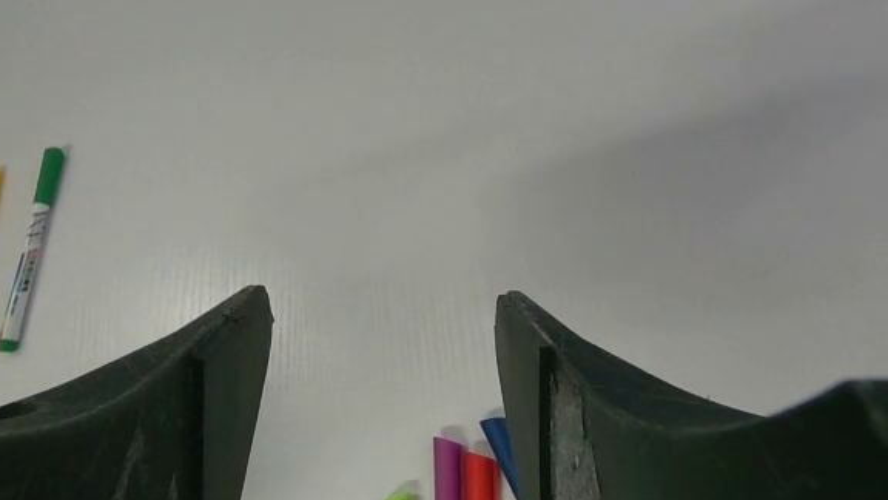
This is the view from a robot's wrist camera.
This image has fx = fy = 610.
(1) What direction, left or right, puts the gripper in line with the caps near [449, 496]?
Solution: Confirmed: right.
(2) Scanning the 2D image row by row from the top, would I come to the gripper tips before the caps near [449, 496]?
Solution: Yes.
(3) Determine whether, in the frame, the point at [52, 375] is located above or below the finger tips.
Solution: The point at [52, 375] appears below the finger tips in the frame.
